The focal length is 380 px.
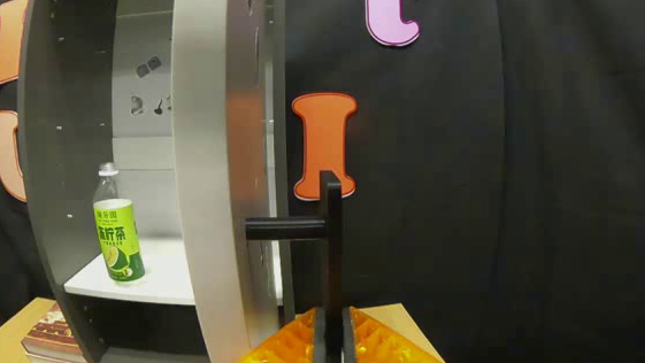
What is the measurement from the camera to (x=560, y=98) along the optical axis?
0.319m

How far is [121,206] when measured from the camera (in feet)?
0.618

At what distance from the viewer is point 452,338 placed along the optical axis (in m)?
0.456

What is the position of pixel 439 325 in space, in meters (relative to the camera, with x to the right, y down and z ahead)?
(0.157, 0.227, 0.448)

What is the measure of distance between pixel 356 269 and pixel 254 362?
13.60 inches

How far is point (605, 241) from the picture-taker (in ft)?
0.894

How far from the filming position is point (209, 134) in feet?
0.259

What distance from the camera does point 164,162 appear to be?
25.9 centimetres

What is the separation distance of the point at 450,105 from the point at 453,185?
4.18 inches

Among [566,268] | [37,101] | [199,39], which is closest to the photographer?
[199,39]

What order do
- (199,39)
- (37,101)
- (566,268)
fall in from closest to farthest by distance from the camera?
1. (199,39)
2. (37,101)
3. (566,268)

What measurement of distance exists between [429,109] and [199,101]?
35.5 centimetres

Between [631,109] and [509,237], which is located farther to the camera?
[509,237]

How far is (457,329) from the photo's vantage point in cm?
45.2

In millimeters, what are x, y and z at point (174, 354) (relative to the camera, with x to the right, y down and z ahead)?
(-110, 150, 231)

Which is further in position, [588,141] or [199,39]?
[588,141]

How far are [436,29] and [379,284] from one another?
35.0 cm

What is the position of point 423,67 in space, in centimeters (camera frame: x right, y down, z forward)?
(11.4, -14.4, 38.0)

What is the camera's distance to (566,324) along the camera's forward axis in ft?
1.025

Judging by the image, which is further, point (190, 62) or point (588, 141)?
point (588, 141)

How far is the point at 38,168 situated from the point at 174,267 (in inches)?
4.45

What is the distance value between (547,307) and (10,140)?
67.4cm

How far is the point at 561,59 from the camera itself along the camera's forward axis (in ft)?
1.008
